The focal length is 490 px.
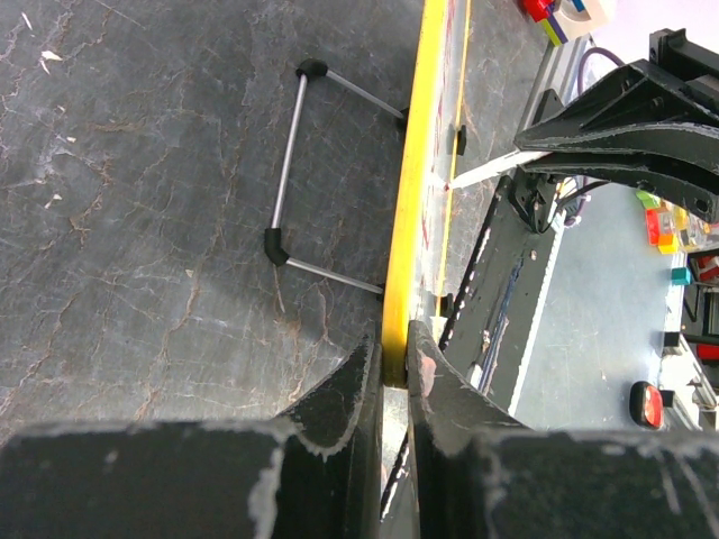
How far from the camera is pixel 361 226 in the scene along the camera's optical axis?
38.0cm

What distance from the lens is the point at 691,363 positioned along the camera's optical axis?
0.79 m

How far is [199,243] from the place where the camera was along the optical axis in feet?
0.97

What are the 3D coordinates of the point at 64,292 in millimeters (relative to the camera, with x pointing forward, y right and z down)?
(250, -144, 11)

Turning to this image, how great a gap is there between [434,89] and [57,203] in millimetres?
207

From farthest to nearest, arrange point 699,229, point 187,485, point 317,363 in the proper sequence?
point 699,229
point 317,363
point 187,485

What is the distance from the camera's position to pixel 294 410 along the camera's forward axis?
0.275 ft

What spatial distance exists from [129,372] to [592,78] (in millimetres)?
744

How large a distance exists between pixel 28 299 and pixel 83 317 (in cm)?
2.4

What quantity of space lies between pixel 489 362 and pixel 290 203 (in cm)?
25.5

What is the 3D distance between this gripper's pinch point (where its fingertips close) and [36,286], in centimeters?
18.9

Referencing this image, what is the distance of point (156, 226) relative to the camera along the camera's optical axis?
28.1cm

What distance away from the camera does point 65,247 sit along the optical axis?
252 mm

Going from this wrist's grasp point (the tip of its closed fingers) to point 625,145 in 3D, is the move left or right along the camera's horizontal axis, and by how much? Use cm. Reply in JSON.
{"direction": "right", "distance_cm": 13.7}

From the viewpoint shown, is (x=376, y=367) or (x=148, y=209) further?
(x=148, y=209)

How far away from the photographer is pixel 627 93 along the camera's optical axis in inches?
10.43

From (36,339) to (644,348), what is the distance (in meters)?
0.80

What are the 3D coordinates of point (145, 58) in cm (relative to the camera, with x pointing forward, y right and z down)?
(28.7, -12.1, -12.0)

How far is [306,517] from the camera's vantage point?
4.5 cm

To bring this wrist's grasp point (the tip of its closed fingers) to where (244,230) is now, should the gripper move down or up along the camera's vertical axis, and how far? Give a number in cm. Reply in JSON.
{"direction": "up", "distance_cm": 4.4}

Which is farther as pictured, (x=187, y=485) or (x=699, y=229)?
(x=699, y=229)

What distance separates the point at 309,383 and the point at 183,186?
0.491 ft

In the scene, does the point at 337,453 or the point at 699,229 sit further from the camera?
the point at 699,229

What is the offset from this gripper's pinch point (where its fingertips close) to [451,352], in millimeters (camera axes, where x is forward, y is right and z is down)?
(284, 72, 55)

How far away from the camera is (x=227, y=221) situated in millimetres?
309

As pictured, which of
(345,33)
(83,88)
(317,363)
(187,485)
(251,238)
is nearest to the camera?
(187,485)

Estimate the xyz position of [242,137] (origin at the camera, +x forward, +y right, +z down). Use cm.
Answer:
(32.1, -7.5, -8.5)
